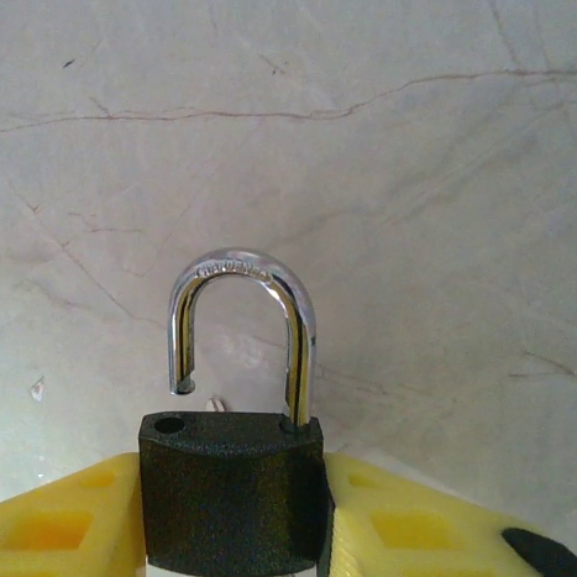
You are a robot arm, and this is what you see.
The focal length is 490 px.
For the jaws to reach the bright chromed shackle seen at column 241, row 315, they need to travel 3mm to the right, 19mm up and 31mm forward.
